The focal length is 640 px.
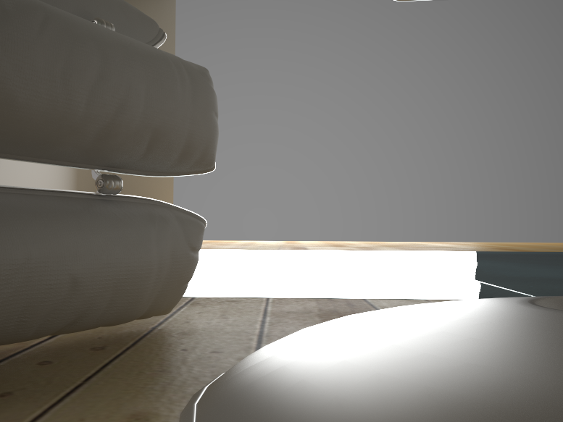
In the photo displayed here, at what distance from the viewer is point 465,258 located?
2.62 m

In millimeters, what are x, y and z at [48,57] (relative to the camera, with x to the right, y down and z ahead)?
(-174, -115, 472)

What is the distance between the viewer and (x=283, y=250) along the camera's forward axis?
10.9ft

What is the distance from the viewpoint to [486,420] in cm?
25

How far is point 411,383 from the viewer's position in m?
0.29

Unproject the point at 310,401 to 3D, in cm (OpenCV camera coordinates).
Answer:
(1, 9, 30)

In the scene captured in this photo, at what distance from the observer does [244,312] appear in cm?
87

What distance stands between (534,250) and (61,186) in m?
3.53

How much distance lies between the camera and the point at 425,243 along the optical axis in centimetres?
538

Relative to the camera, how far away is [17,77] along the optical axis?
0.44m

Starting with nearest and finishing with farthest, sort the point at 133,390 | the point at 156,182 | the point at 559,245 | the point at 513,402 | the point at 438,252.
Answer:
the point at 513,402 → the point at 133,390 → the point at 438,252 → the point at 559,245 → the point at 156,182

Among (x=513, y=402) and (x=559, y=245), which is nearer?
(x=513, y=402)

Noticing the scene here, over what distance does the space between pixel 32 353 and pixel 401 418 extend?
41cm

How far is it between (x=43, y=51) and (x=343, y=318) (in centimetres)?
30

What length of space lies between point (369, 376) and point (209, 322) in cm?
49

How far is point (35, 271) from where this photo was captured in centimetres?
49

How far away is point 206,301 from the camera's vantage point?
993 millimetres

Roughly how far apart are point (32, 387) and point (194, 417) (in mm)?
153

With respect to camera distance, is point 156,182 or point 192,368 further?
point 156,182

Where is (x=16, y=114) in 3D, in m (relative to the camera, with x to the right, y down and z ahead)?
(-0.19, -0.07, 0.46)

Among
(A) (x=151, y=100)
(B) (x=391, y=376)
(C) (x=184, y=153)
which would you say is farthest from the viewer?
(C) (x=184, y=153)

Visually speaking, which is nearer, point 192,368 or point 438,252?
point 192,368

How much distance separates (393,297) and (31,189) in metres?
0.67
